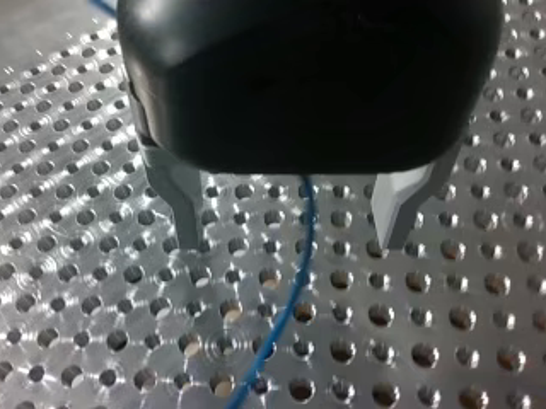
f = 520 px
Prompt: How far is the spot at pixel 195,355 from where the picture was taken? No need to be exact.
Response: 7 inches

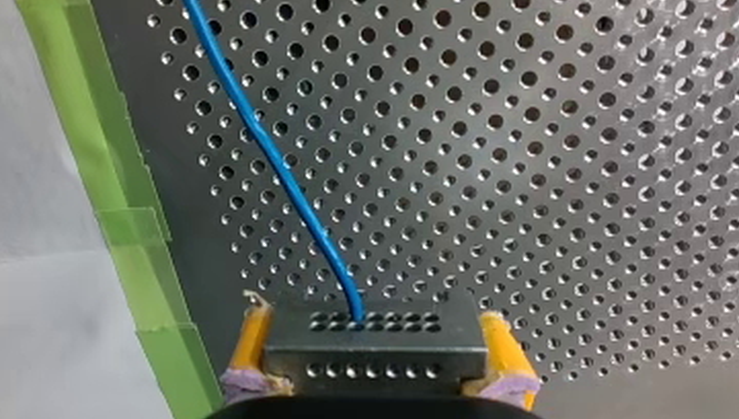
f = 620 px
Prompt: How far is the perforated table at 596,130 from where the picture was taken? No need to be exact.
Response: 14 inches

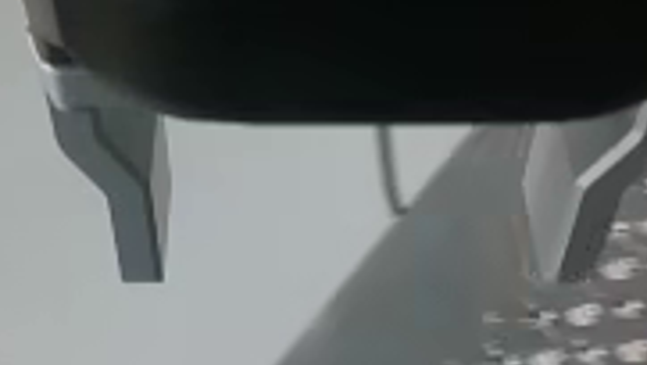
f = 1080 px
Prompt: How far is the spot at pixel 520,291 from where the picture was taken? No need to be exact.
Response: 15 inches

